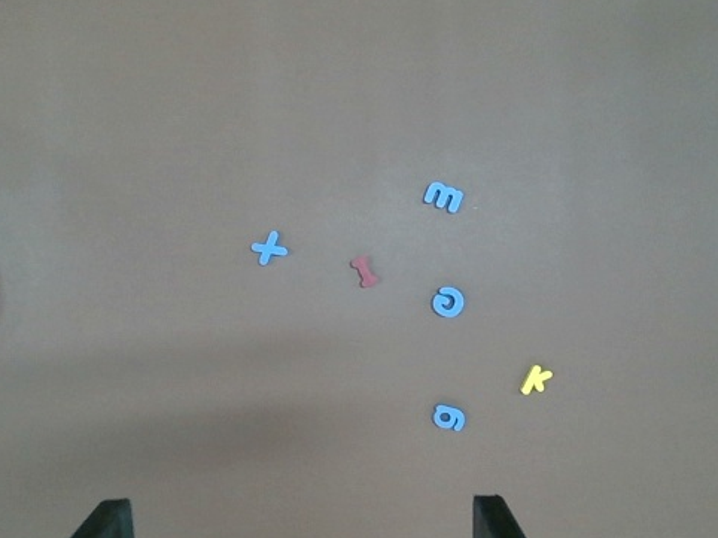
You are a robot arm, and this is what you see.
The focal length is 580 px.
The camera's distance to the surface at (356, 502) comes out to 61.1 cm.
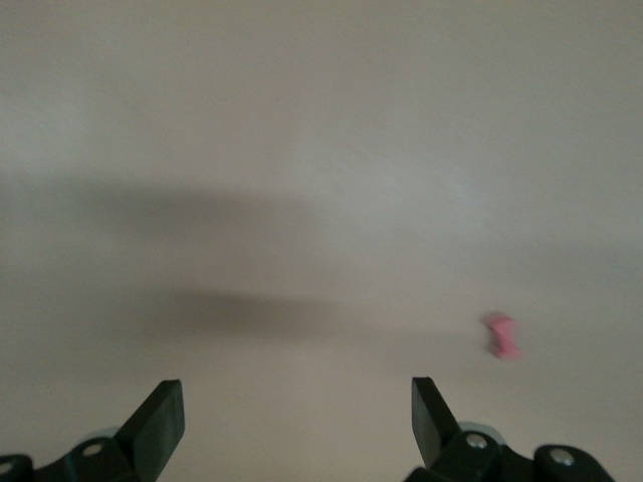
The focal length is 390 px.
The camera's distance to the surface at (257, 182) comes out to 26.0 cm.
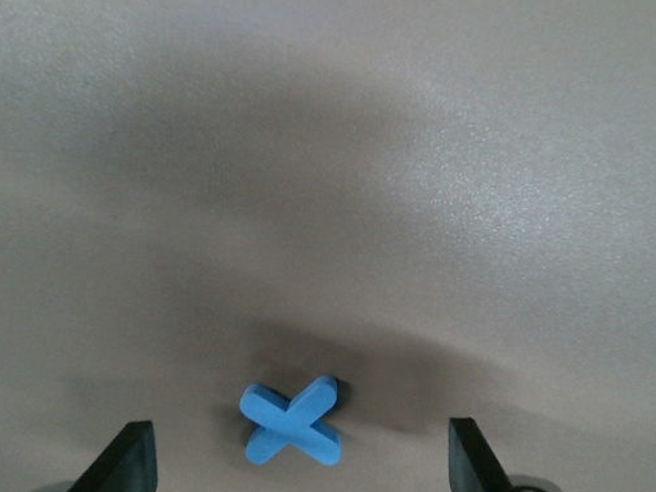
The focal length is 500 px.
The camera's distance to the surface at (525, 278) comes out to 15.2 cm.
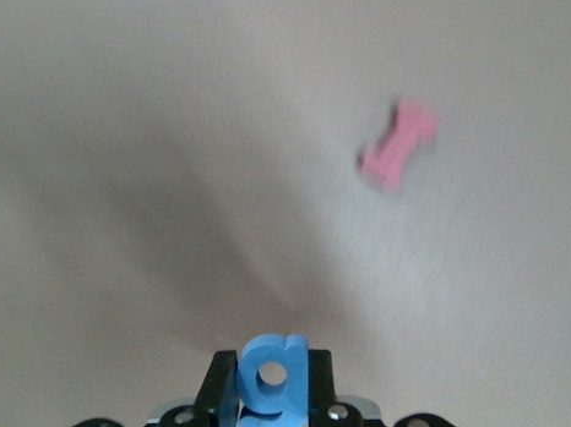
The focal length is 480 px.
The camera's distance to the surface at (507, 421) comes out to 18.3 cm.
